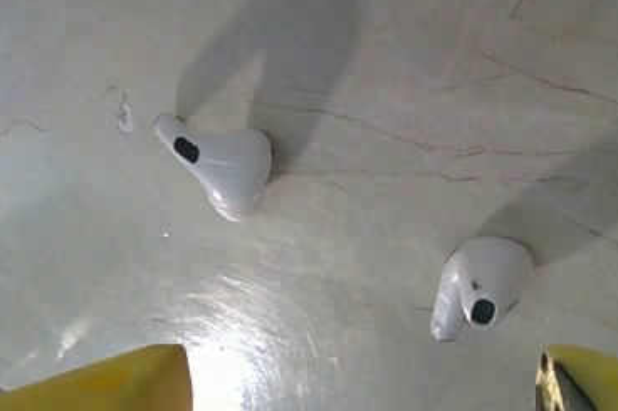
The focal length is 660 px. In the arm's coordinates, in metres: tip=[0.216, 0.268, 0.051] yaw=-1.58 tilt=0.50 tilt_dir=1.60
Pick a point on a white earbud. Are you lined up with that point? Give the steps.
White earbud: at (229, 163)
Going straight down, the gripper lands at: (467, 227)
Error right in the image: about -0.046 m
Error up in the image: about 0.008 m
Image right, in the arm's axes = (cos(yaw), sin(yaw)) = (cos(-1.58), sin(-1.58)) = (-0.009, -1.000)
Image up, in the arm's axes = (-sin(yaw), cos(yaw)) = (1.000, -0.009)
Move = error right * image right + error up * image up = -0.046 * (-0.009, -1.000) + 0.008 * (1.000, -0.009) = (0.008, 0.046) m
Target = tip + move = (0.216, 0.268) + (0.008, 0.046) = (0.224, 0.314) m
Distance to move = sqrt(0.008^2 + 0.046^2) = 0.047 m
Lined up (within 0.02 m)? 0.047 >= 0.02, so no
